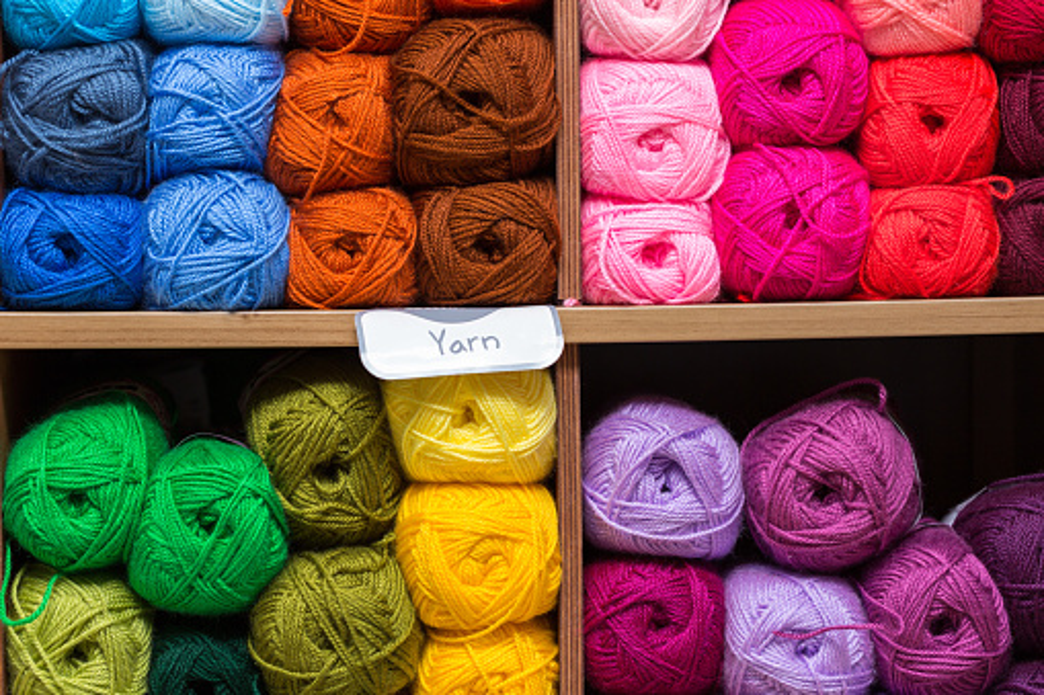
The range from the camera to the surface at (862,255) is 61.8 cm.
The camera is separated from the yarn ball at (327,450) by 59.0 cm.
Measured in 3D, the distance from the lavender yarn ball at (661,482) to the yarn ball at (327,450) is 17.3 cm.
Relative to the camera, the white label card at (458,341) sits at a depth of 57.9 cm.
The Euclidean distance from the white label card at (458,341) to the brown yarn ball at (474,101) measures 12.3 cm.
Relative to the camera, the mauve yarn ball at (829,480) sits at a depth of 60.8 cm.
